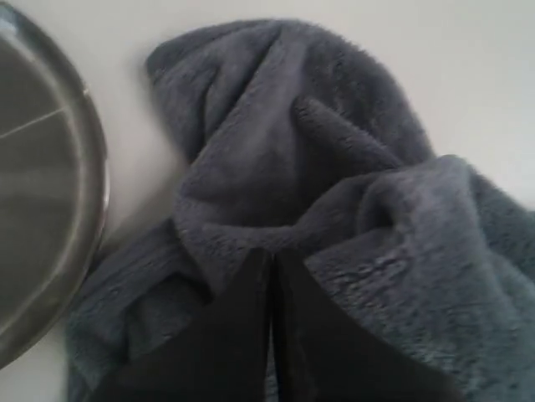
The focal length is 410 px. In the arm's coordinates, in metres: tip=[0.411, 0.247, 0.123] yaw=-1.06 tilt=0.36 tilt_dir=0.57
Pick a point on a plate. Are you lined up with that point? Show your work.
Plate: at (53, 150)
Where the gripper would land: (269, 240)
Error right in the image ≈ -0.131 m
Error up in the image ≈ 0.051 m
Image right, in the arm's axes = (cos(yaw), sin(yaw)) = (cos(-1.06), sin(-1.06)) = (0.489, -0.872)
Image up, in the arm's axes = (-sin(yaw), cos(yaw)) = (0.872, 0.489)
Move = error right · image right + error up · image up = -0.131 · (0.489, -0.872) + 0.051 · (0.872, 0.489) = (-0.020, 0.139) m
New position = tip + move = (0.411, 0.247) + (-0.020, 0.139) = (0.391, 0.386) m
Distance to move = √((-0.020)² + 0.139²) = 0.140 m
Lined up (within 0.02 m)? 0.140 ≥ 0.02, so no
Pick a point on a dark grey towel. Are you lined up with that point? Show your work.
Dark grey towel: at (303, 141)
Where the gripper would land: (269, 240)
Error right in the image ≈ 0.019 m
Error up in the image ≈ 0.059 m
Image right, in the arm's axes = (cos(yaw), sin(yaw)) = (cos(-1.06), sin(-1.06)) = (0.489, -0.872)
Image up, in the arm's axes = (-sin(yaw), cos(yaw)) = (0.872, 0.489)
Move = error right · image right + error up · image up = 0.019 · (0.489, -0.872) + 0.059 · (0.872, 0.489) = (0.061, 0.012) m
New position = tip + move = (0.411, 0.247) + (0.061, 0.012) = (0.472, 0.259) m
Distance to move = √(0.061² + 0.012²) = 0.062 m
Lined up (within 0.02 m)? 0.062 ≥ 0.02, so no
